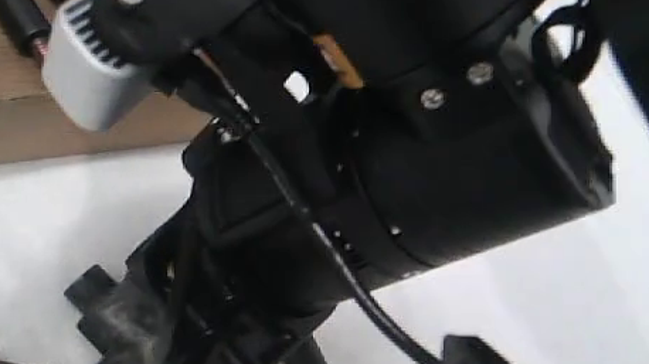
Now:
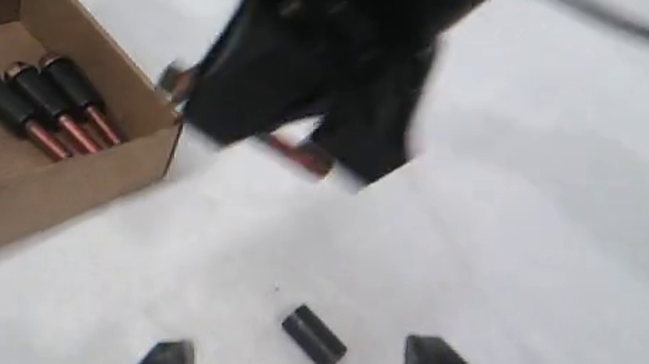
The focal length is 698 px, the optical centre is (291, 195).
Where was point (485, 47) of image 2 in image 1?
hidden
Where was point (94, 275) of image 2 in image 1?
[92, 227]
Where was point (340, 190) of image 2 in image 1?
hidden
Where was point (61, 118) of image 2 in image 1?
hidden
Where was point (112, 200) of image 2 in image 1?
[133, 148]
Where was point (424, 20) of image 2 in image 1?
moved
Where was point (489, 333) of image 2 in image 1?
out of view
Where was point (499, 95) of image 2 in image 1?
hidden
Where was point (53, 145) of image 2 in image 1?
hidden
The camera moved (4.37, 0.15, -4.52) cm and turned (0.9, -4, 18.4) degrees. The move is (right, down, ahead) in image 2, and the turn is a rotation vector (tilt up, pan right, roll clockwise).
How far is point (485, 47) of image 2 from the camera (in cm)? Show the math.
Same point in image 1: hidden, so can't triangulate
Depth ≈ 62.7 cm
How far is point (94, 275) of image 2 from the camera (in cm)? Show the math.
Same point in image 1: (92, 227)
Lens distortion: small
With the camera's turn undone = (92, 227) rotated by (-0.9, 4, -18.4) degrees = (164, 290)
Parallax in x = 164 − 94 = 70 px
Pixels from centre = 164 − 291 = -127 px
Depth = (focal length × move right − pixels from centre × move ahead) / parallax = (698 × 4.37 − (-127) × (-4.52)) / 70 = (3050.26 − 574.04) / 70 = 2476.22 / 70 = 35.4 cm
